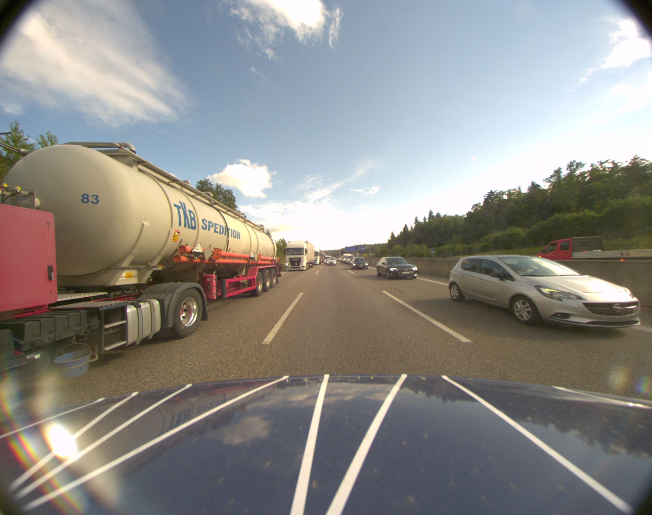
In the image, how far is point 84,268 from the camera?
3.43m

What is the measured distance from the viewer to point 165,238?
4419 millimetres

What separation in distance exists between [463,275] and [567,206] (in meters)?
92.3

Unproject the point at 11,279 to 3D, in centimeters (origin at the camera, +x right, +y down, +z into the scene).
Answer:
(-326, 20, 237)

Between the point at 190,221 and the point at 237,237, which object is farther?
the point at 237,237

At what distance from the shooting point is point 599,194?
2738 inches

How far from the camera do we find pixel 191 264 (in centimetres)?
521

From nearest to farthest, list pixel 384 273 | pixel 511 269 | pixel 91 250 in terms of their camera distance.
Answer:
pixel 91 250
pixel 511 269
pixel 384 273

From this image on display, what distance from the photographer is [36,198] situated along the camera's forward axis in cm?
322

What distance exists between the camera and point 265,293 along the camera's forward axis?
10594 mm

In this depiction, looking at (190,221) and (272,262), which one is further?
(272,262)

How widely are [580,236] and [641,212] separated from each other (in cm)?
624

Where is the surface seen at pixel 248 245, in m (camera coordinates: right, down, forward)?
(-3.07, -0.57, 8.98)

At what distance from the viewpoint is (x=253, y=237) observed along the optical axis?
9763 mm

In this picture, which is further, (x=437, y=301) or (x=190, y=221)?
(x=437, y=301)

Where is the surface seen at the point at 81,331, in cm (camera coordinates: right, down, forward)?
(-307, 89, 286)

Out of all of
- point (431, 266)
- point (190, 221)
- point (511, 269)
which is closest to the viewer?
point (190, 221)

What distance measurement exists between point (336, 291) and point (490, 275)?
244 inches

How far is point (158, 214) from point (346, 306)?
566 centimetres

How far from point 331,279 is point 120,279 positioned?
13.6m

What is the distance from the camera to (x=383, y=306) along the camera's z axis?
7.53 meters

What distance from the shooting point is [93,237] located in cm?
337

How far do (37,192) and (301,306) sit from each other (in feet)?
20.5
